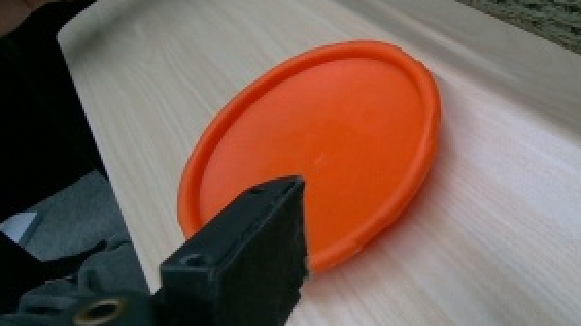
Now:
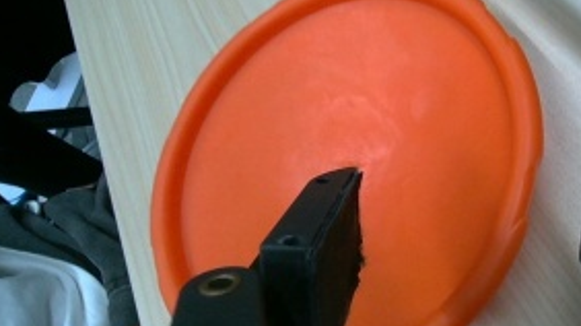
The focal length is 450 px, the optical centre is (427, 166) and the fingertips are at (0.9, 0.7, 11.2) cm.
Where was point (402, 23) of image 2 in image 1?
[354, 73]
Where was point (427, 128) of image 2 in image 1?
[372, 139]
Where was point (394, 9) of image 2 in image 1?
[348, 65]
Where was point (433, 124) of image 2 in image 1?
[376, 135]
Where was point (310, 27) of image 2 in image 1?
[288, 87]
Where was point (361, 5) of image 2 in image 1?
[325, 66]
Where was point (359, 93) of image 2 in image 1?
[326, 119]
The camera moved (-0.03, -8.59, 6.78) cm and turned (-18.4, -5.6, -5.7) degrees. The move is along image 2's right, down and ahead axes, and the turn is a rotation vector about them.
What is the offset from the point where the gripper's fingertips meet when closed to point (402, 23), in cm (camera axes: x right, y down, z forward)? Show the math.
Match in image 1: (354, 73)
Lens distortion: small
Corrected for the turn = (354, 73) rotated by (18.4, 5.6, 5.7) degrees = (411, -98)
Shift in y = -98 - 23 = -121 px
Pixels from centre = -98 - 166 = -264 px
Depth = (focal length · move down - pixels from centre · move ahead) / shift = (450 · (-8.59) - (-264) · 6.78) / (-121) = (-3865.5 - (-1789.92)) / (-121) = -2075.58 / (-121) = 17.2 cm
Right of the camera = (x - centre x) · depth / focal length = (402 - 427) · 17.2 / 450 = -1.0 cm
Down from the camera = (y - centre y) · depth / focal length = (23 - 166) · 17.2 / 450 = -5.5 cm
Offset = (right, down, depth) - fingertips = (-1.0, -5.5, 17.2) - (0.9, 0.7, 11.2) = (-1.9, -6.2, 6.0) cm
Would the fingertips close on that exact spot? no
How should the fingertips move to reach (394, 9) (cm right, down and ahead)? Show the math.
Match in image 1: (348, 65)
Lens distortion: small
Corrected for the turn = (348, 65) rotated by (18.4, 5.6, 5.7) degrees = (405, -109)
Shift in y = -109 - 9 = -118 px
Pixels from centre = -109 - 166 = -275 px
Depth = (focal length · move down - pixels from centre · move ahead) / shift = (450 · (-8.59) - (-275) · 6.78) / (-118) = (-3865.5 - (-1864.5)) / (-118) = -2001 / (-118) = 17.0 cm
Right of the camera = (x - centre x) · depth / focal length = (394 - 427) · 17.0 / 450 = -1.2 cm
Down from the camera = (y - centre y) · depth / focal length = (9 - 166) · 17.0 / 450 = -5.9 cm
Offset = (right, down, depth) - fingertips = (-1.2, -5.9, 17.0) - (0.9, 0.7, 11.2) = (-2.1, -6.6, 5.8) cm
Would the fingertips close on that exact spot? no
